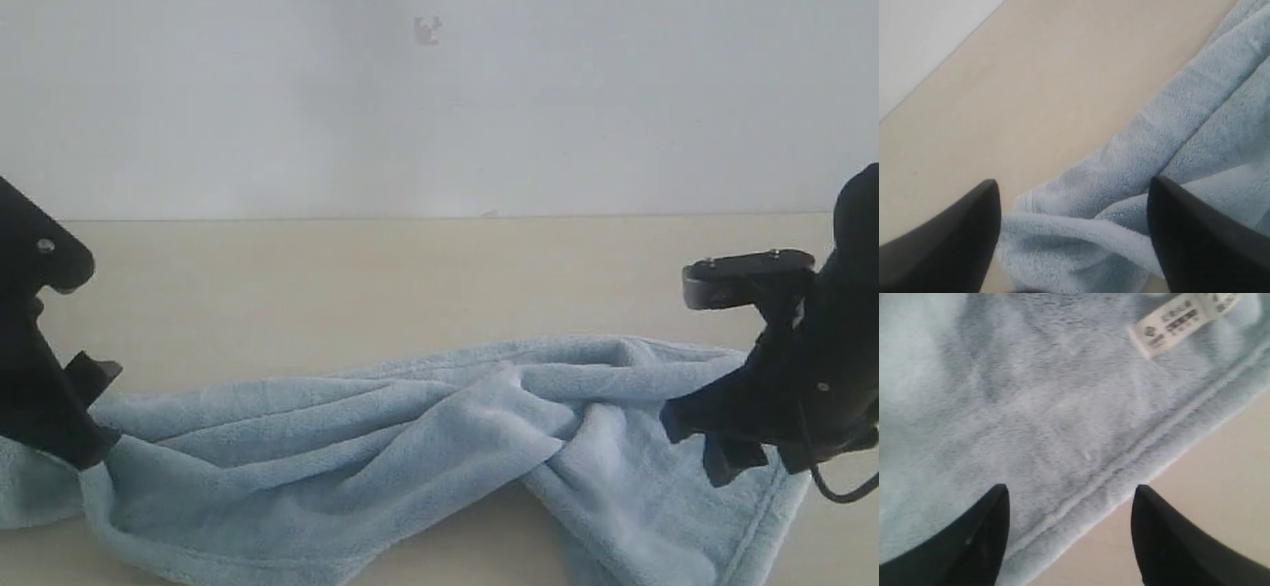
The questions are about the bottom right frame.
### Which is nearer the gripper, the hem seen at (1143, 444) or the small white label seen at (1178, 320)?
Between the small white label seen at (1178, 320) and the hem seen at (1143, 444), the closer to the fingers is the hem.

